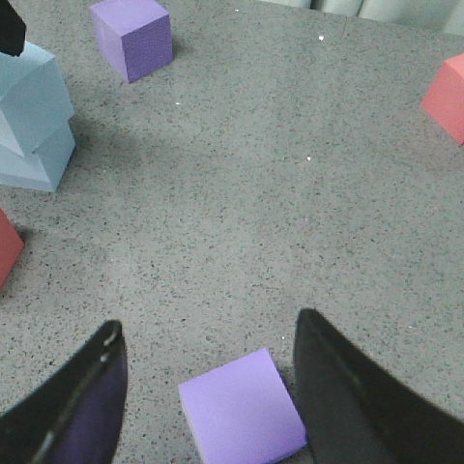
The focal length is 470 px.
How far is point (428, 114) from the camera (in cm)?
49.9
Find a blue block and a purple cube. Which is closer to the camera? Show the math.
Blue block: at (12, 97), depth ≈ 34.0 cm
Purple cube: at (132, 28), depth ≈ 47.4 cm
Comparison: 34.0 < 47.4
Closer to the camera: blue block
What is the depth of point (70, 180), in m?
0.45
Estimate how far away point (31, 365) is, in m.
0.36
